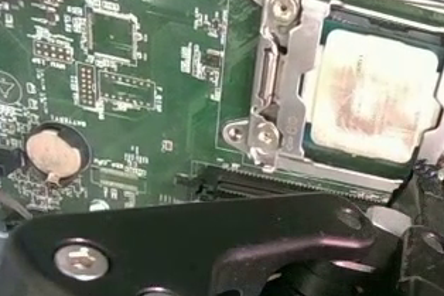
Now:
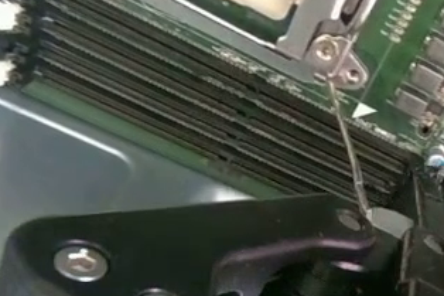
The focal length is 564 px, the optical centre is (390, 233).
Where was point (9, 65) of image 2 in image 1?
hidden
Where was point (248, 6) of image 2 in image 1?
[377, 157]
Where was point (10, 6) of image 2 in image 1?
hidden
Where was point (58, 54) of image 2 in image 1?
hidden
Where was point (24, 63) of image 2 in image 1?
hidden
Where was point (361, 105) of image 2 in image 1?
out of view
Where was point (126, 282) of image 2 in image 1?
on the gripper
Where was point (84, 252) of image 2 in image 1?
on the gripper
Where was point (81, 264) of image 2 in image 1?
on the gripper
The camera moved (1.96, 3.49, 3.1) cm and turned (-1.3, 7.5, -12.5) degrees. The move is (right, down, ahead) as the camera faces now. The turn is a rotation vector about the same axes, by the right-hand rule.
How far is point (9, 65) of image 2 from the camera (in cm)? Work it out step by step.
Match in image 1: hidden, so can't triangulate
Depth ≈ 18.2 cm
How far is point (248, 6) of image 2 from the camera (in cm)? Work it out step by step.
Match in image 1: (377, 157)
Lens distortion: small
With the camera's turn undone = (377, 157) rotated by (1.3, -7.5, 12.5) degrees = (321, 134)
Disparity in y = 134 − 6 = 128 px
Pixels from centre = 134 − 233 = -99 px
Depth = (focal length × move down − pixels from centre × move ahead) ÷ disparity = (564 × 3.49 − (-99) × 3.1) ÷ 128 = (1968.36 − (-306.9)) ÷ 128 = 2275.26 ÷ 128 = 17.8 cm
